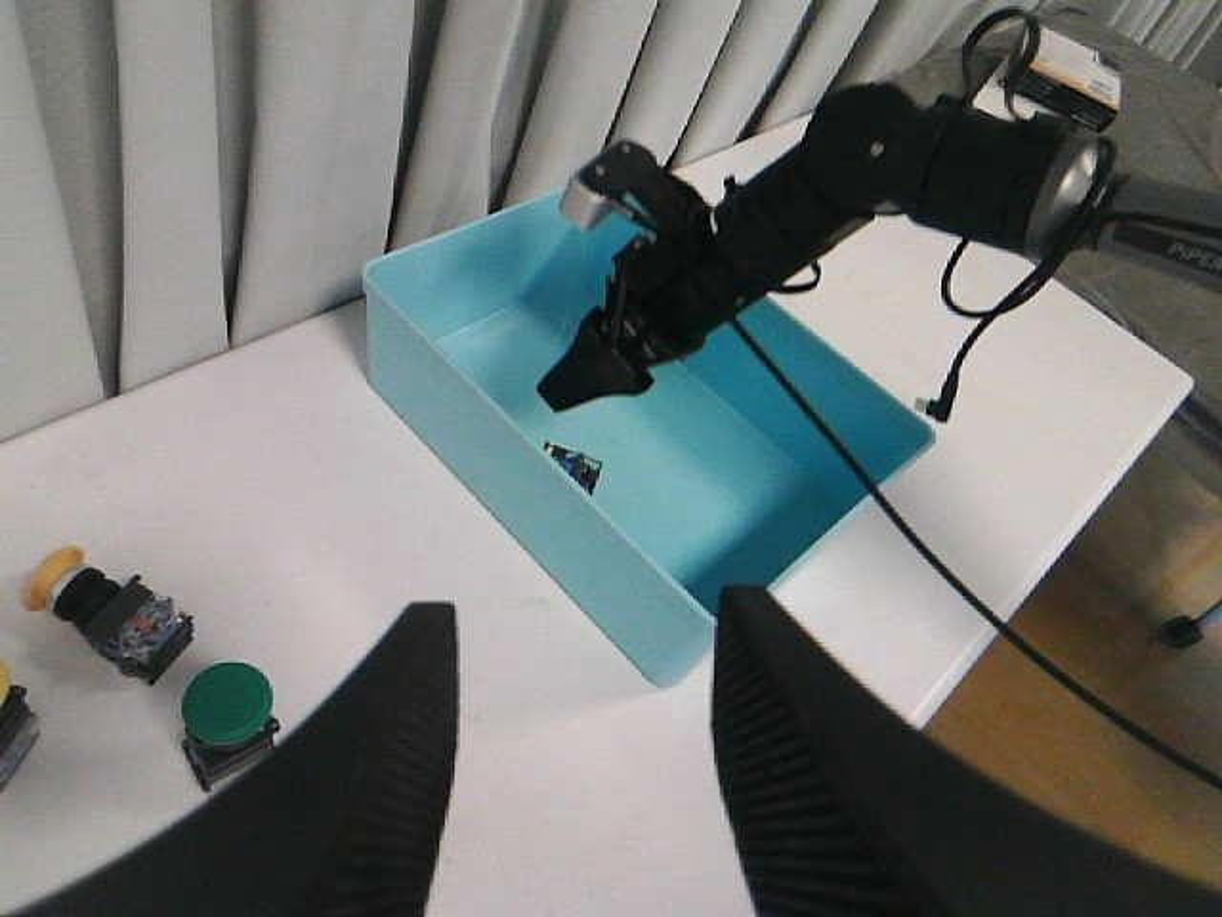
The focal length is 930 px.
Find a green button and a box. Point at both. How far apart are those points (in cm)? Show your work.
Green button: at (226, 702), depth ~ 42.6 cm
Box: at (718, 488), depth ~ 67.4 cm
Gap in the image plane ~ 26.3 cm
Depth gap = 67.4 - 42.6 = 24.8 cm
Distance = sqrt(gap in the image plane**2 + depth gap**2) = sqrt(26.3**2 + 24.8**2) = 36.1 cm
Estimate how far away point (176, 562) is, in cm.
54.2
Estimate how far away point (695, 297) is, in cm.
50.0
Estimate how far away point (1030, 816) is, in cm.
7.0
